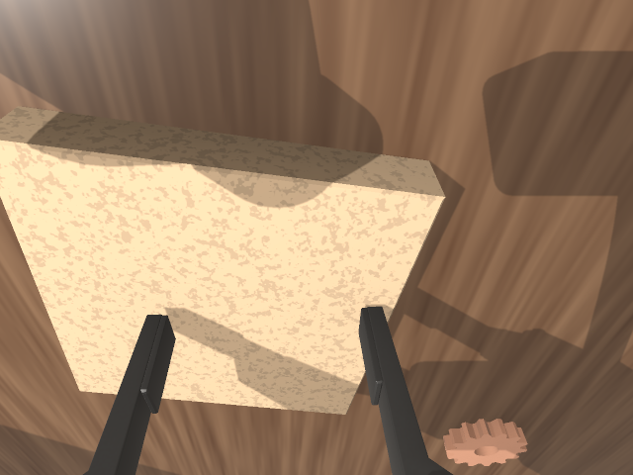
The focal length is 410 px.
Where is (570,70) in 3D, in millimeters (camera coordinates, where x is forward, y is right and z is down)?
(110, 66, -43)

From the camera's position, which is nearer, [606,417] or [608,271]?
[608,271]

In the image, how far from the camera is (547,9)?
10.0cm

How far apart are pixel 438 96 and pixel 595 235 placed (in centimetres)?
8.1

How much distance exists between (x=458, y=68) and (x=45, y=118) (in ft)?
0.37

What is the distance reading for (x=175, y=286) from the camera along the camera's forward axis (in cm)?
13.0

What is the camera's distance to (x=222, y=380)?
0.550 ft

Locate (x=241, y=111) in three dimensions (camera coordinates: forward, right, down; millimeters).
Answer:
(114, -22, -36)

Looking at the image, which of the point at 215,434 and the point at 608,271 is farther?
the point at 215,434

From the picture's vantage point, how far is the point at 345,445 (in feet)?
0.84

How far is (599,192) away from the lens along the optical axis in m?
0.14

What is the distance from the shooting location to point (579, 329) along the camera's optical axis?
0.18 metres

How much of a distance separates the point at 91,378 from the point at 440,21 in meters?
0.18

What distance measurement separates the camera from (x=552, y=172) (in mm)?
130

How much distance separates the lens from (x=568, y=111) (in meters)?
0.12

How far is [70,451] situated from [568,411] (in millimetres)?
308
